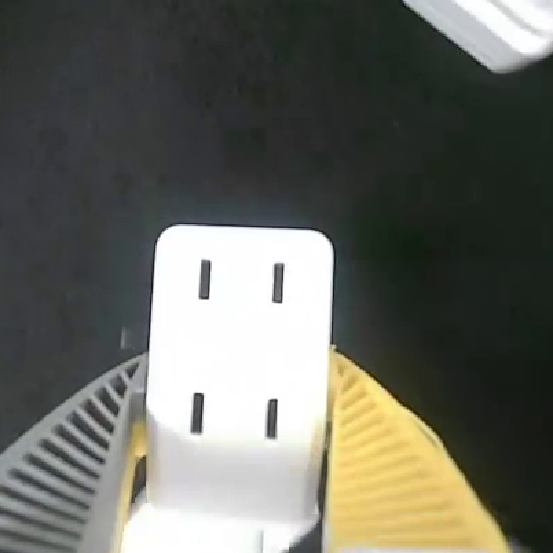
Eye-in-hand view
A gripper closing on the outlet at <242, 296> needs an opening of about 3.1 centimeters.
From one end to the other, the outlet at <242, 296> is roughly 5.0 centimeters.
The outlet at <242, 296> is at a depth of 10.7 centimeters.
